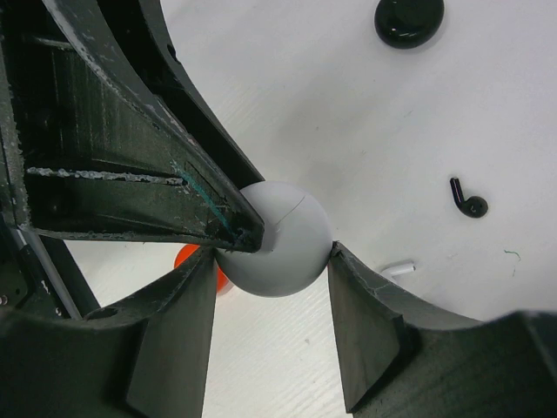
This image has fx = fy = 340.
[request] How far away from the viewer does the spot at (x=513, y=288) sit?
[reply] 22.7 centimetres
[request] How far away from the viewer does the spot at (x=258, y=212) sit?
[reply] 13.0 centimetres
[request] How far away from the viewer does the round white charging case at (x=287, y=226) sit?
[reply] 13.1 centimetres
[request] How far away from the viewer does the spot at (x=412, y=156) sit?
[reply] 25.4 centimetres
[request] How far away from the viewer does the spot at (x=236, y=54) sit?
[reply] 31.0 centimetres
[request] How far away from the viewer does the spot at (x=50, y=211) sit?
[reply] 11.4 centimetres
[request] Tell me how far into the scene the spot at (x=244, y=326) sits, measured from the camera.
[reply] 28.3 centimetres
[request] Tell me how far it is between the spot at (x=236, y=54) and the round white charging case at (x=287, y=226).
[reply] 23.7 centimetres
